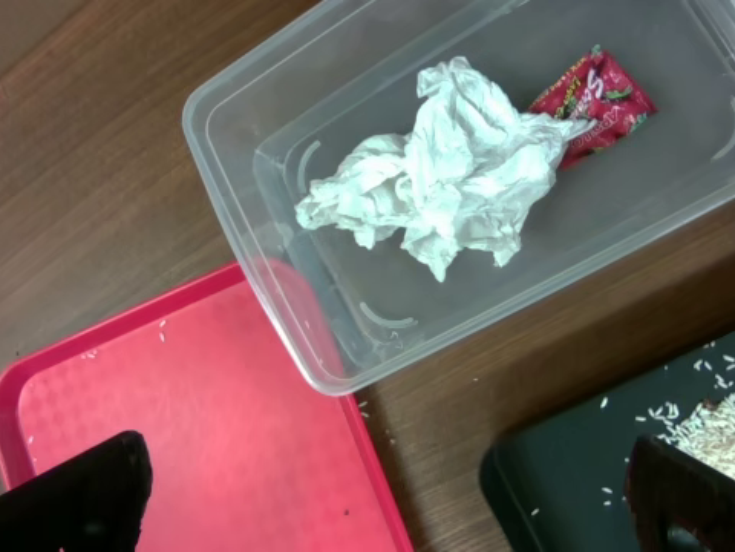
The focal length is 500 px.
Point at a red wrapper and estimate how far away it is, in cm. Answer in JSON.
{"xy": [597, 94], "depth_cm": 30.7}
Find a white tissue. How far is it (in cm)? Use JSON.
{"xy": [447, 181], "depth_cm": 30.4}
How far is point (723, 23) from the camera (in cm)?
30.3
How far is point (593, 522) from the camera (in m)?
0.320
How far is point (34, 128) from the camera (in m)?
0.414
